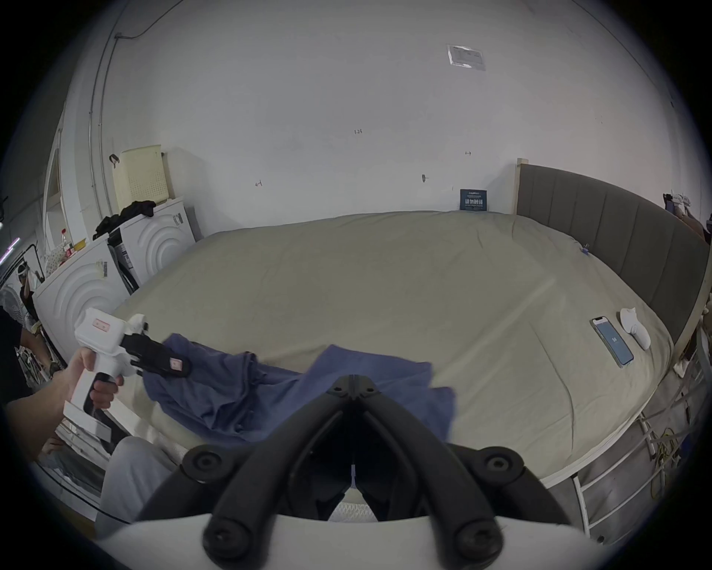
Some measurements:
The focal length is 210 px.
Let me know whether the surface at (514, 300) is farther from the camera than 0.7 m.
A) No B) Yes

A

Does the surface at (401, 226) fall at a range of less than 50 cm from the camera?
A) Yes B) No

B

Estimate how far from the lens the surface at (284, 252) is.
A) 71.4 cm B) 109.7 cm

A

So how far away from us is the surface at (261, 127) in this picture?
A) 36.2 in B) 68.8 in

A

